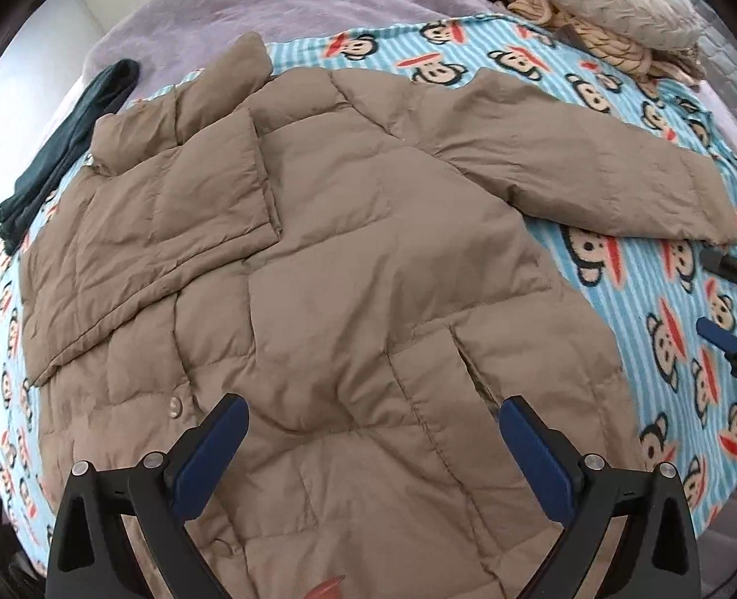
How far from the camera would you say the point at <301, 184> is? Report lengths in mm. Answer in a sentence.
I'd say 192 millimetres.
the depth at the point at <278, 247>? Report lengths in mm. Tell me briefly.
Roughly 178 millimetres from the viewpoint.
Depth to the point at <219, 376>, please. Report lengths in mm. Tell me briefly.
Roughly 164 millimetres.
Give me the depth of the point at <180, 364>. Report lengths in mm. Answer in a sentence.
That's 165 millimetres.
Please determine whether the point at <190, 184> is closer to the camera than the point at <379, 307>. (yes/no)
no
